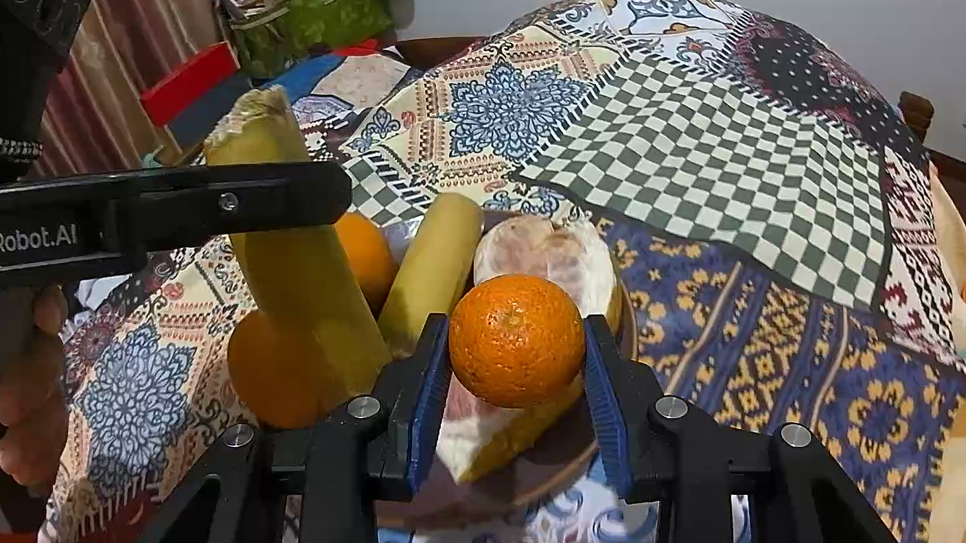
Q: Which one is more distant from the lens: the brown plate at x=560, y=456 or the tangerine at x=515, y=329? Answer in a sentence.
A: The brown plate is further away.
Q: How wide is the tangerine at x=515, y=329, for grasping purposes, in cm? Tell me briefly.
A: Just about 3 cm.
